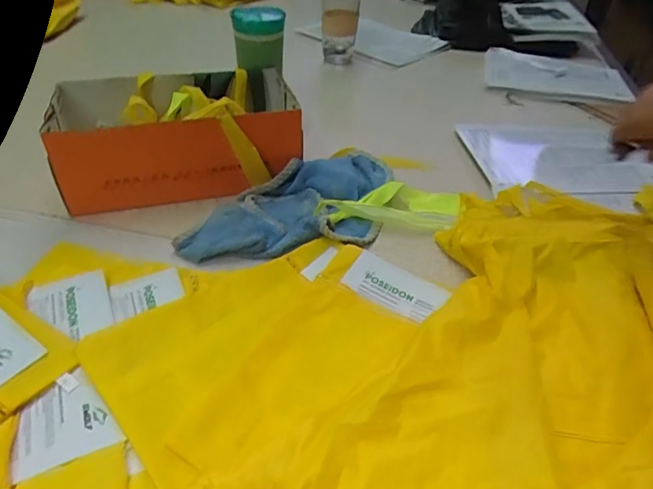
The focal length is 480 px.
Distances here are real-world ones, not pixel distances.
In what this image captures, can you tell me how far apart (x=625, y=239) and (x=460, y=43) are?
81.5 centimetres

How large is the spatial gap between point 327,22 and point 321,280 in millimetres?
636

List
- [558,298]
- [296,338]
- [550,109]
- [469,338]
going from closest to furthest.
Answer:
[469,338] → [296,338] → [558,298] → [550,109]

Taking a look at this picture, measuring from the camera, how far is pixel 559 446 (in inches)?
15.17

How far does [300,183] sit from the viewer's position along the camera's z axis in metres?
0.614

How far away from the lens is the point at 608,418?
0.404m

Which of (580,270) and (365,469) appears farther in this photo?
(580,270)

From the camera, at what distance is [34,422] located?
13.77 inches

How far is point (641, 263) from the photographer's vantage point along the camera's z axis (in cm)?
53.2

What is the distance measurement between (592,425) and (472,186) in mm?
437

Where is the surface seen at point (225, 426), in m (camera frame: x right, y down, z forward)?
(-0.077, 0.139, 0.364)

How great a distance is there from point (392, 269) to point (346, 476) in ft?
0.803

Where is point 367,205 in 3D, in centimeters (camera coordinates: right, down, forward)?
(5.1, -4.8, 59.0)

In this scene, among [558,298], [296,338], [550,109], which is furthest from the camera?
[550,109]

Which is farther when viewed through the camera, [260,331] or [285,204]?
[285,204]

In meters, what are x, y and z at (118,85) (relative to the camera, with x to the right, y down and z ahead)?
(-0.278, -0.212, 0.635)

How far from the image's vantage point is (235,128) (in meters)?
0.571

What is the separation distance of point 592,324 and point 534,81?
74.2 centimetres

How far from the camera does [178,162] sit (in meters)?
0.587

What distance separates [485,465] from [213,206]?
42.4 centimetres

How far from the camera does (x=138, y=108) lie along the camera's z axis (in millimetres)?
613

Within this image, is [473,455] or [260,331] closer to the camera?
[473,455]

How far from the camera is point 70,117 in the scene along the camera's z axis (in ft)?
2.139
